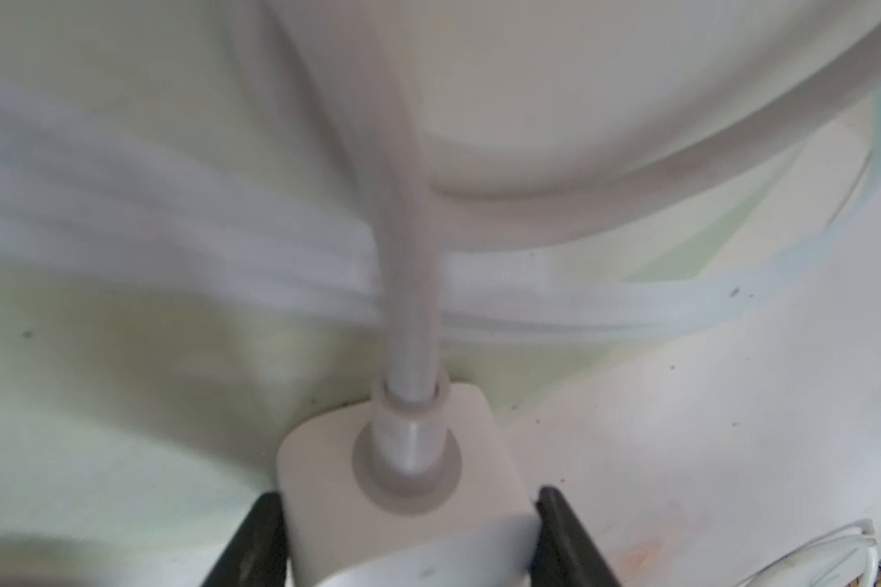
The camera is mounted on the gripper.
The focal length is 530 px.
Range to the white power strip at (x=408, y=577)? (Unit: centimeters) Answer in a sentence.
I'd say 8.3 cm.
